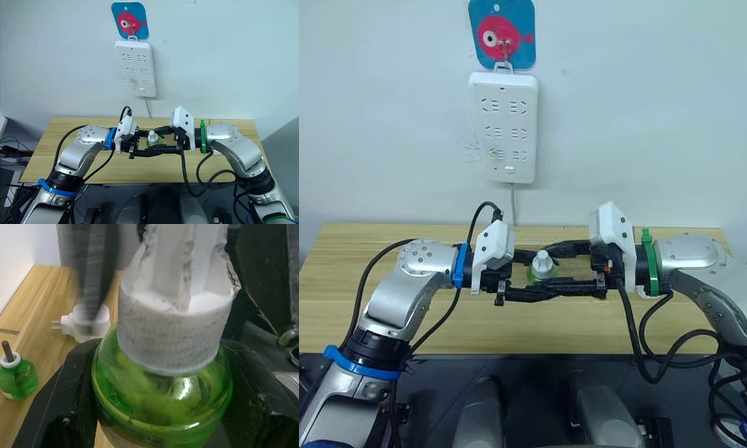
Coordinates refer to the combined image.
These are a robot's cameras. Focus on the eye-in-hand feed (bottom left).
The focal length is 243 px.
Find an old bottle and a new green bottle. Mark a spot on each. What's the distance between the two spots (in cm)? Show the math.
Old bottle: pixel (15, 376), depth ≈ 26.8 cm
New green bottle: pixel (161, 406), depth ≈ 6.1 cm
Gap in the image plane ≈ 14.3 cm
Depth gap = 26.8 - 6.1 = 20.7 cm
Total distance = √(gap in the image plane² + depth gap²) = √(14.3² + 20.7²) = 25.2 cm
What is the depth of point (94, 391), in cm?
7.2
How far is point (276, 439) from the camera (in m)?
0.058
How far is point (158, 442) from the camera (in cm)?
6.4
